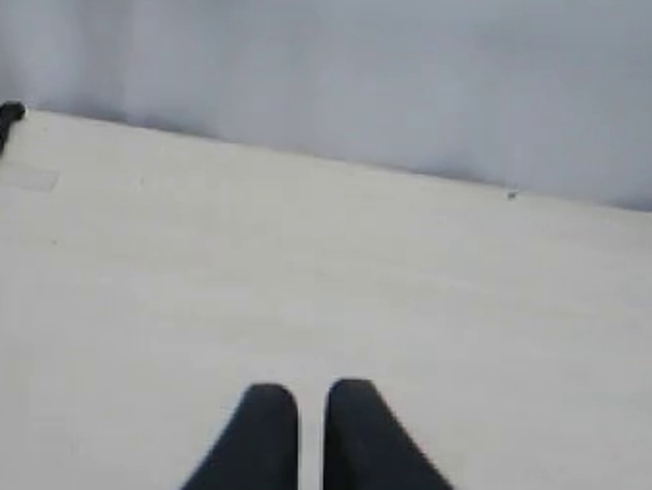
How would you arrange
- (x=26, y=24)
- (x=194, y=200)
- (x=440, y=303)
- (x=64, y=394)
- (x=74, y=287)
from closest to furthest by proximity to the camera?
(x=64, y=394)
(x=74, y=287)
(x=440, y=303)
(x=194, y=200)
(x=26, y=24)

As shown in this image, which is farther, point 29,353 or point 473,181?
point 473,181

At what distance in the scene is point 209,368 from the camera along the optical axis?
0.48 meters

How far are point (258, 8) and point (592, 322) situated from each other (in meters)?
0.32

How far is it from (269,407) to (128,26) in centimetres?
63.6

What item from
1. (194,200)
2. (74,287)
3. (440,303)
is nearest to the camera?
(74,287)

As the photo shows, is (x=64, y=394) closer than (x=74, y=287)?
Yes

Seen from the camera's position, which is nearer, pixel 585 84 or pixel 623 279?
pixel 623 279

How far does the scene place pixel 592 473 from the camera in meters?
0.46

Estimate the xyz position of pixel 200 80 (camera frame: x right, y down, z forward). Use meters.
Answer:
(-0.096, -0.125, 0.719)

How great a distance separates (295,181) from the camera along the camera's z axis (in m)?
0.69

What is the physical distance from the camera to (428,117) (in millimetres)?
725

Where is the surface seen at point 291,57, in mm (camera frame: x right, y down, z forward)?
(-26, -140, 707)

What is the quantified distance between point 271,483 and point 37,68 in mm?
685

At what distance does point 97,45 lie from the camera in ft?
2.33

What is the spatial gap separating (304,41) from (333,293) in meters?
0.23

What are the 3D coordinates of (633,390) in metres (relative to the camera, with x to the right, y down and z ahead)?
(0.165, 0.078, 0.527)

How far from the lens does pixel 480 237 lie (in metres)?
0.66

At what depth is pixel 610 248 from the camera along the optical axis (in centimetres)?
67.9

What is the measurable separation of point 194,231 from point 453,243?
0.575 feet

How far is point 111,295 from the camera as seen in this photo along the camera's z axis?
520 mm

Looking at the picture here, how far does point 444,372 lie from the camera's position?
510 mm

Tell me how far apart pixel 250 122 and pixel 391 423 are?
2.113ft
